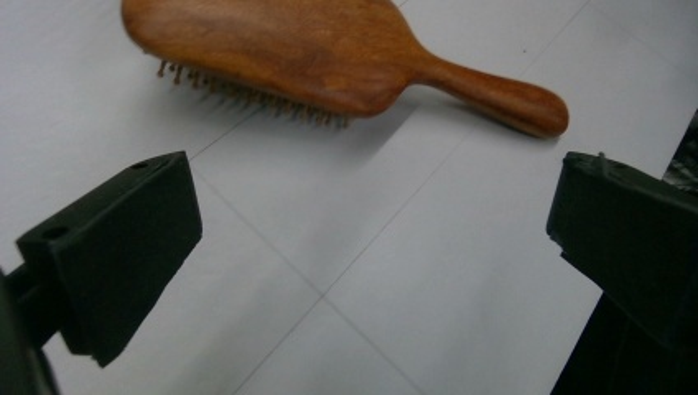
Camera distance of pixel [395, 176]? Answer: 19.2 centimetres
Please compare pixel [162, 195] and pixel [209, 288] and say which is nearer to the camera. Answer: pixel [162, 195]
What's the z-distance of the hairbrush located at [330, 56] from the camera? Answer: 16.3 centimetres
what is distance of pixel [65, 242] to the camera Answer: 5.4 centimetres
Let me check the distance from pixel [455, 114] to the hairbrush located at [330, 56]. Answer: 9.0 centimetres
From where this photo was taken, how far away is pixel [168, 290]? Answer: 15.3 centimetres
